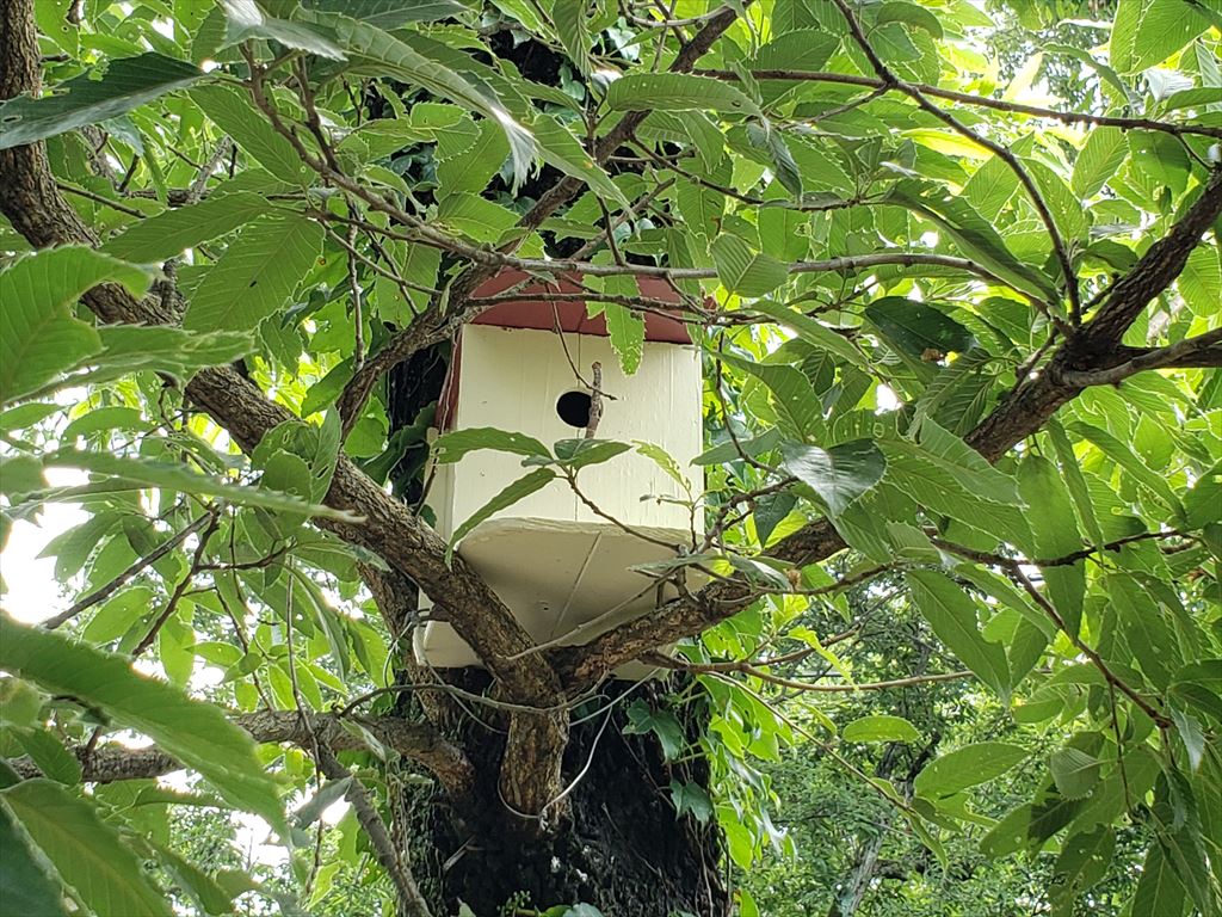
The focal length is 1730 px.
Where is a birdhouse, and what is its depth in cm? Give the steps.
Pixel: (555, 521)
Edges: (544, 639), (576, 290)
Apparent size = sqrt((576 - 544)^2 + (639 - 290)^2) = 350 px
Physical size ≈ 26.3 cm
Distance = focal length * physical size / apparent size = 1730 * 26.3 / 350 = 130.0 cm
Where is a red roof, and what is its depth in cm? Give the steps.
Pixel: (572, 307)
Edges: (474, 295), (682, 321)
Apparent size = sqrt((682 - 474)^2 + (321 - 295)^2) = 210 px
Physical size ≈ 15.8 cm
Distance = focal length * physical size / apparent size = 1730 * 15.8 / 210 = 130.2 cm
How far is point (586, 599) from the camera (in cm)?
130.4
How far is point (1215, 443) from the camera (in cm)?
118.4
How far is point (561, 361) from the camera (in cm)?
132.4
